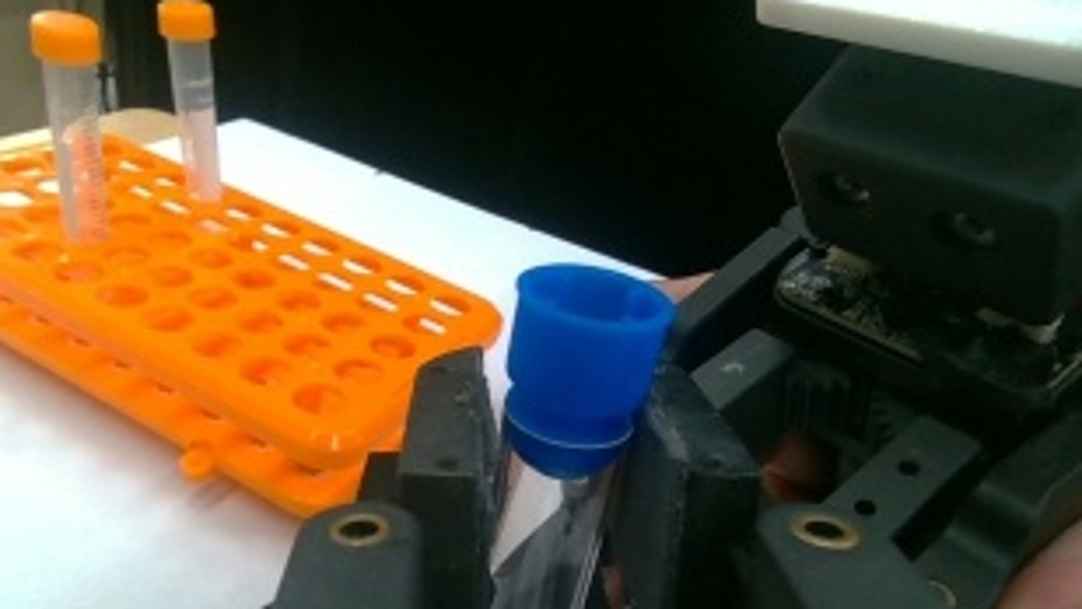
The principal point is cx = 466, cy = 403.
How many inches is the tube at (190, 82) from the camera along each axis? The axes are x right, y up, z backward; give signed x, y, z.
-4.5, 5.3, -12.5
